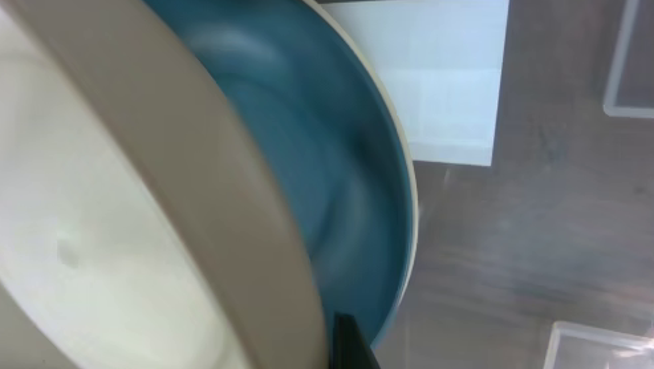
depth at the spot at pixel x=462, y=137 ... 20 centimetres
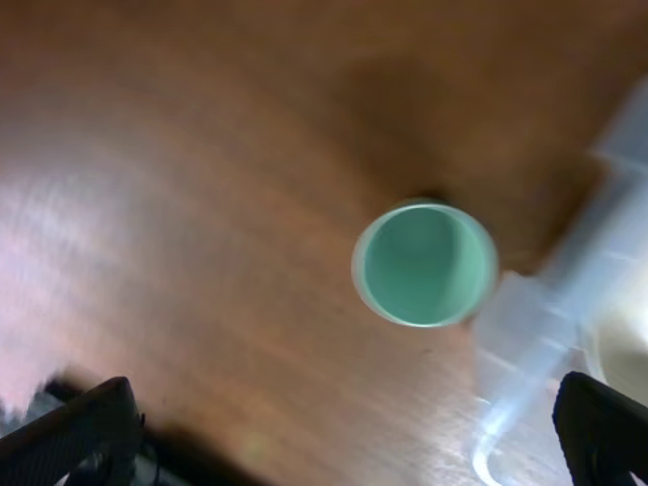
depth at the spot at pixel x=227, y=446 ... 41 centimetres
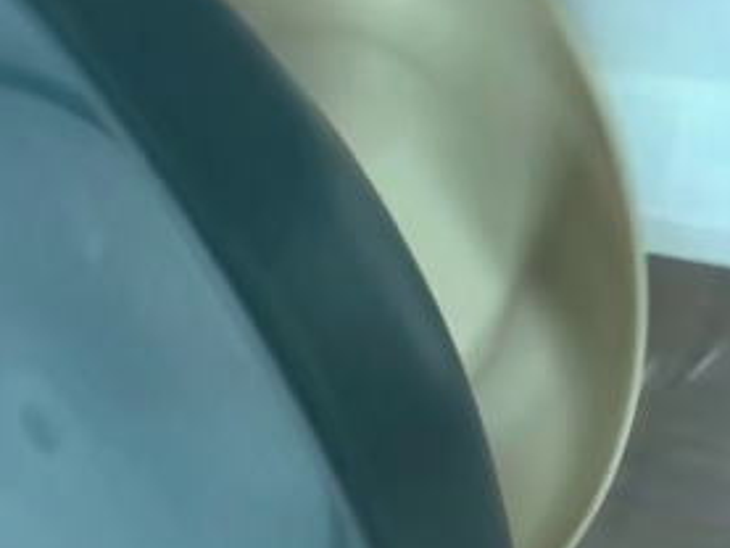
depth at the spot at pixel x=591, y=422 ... 22 centimetres
